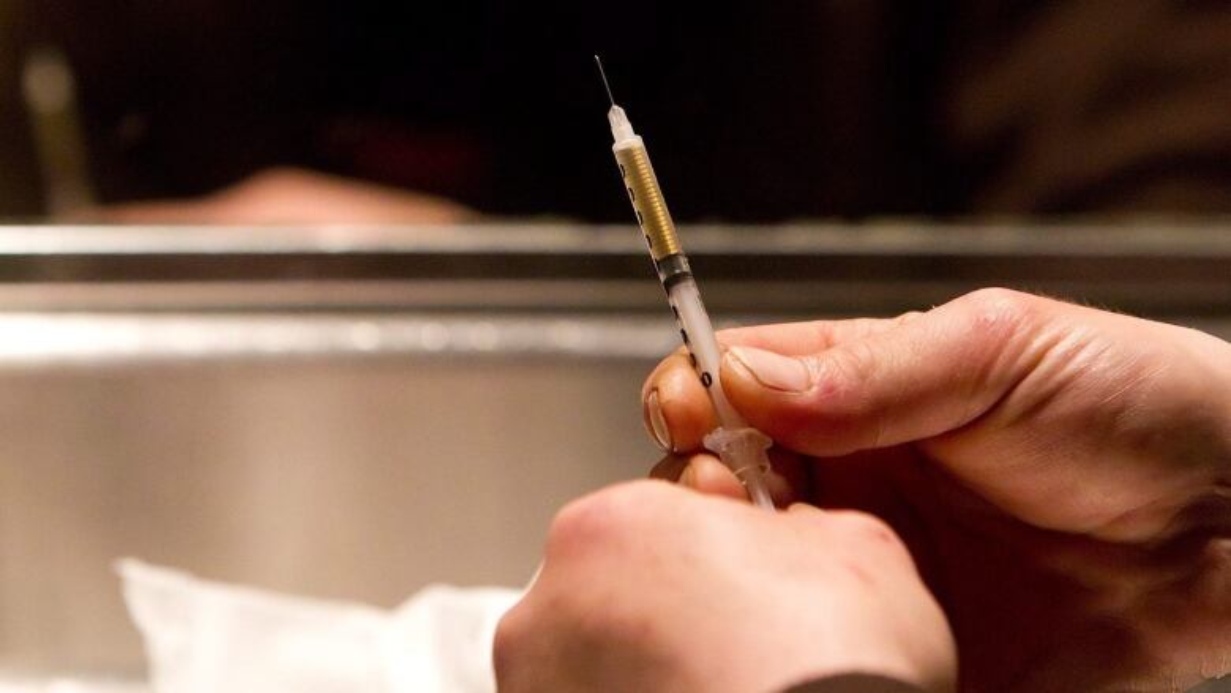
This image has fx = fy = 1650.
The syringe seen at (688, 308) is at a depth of 34.8 centimetres.
